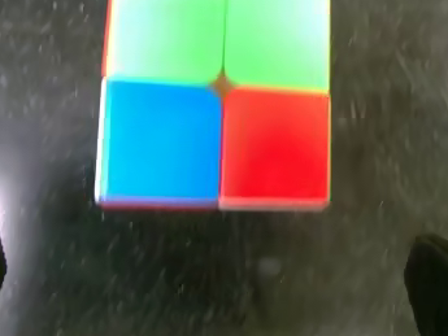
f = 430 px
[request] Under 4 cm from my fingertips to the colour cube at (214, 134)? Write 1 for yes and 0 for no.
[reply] 1
